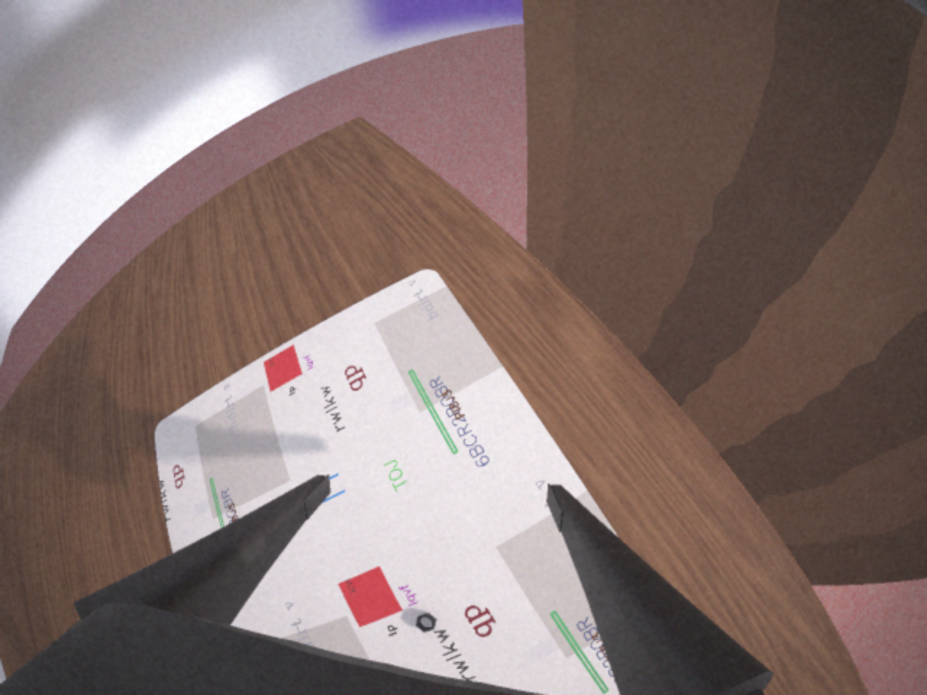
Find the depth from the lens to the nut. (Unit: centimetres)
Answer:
15.4 centimetres
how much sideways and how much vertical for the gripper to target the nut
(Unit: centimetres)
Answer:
left 1.2 centimetres, down 9.5 centimetres
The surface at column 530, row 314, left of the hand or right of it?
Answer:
right
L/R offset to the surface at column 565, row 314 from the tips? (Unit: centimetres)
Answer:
right 7.7 centimetres
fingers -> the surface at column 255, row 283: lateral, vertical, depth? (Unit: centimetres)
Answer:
left 18.4 centimetres, up 10.3 centimetres, forward 17.3 centimetres
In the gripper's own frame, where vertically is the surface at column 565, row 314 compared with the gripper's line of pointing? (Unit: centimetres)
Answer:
up 6.9 centimetres
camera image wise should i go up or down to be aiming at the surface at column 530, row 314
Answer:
up
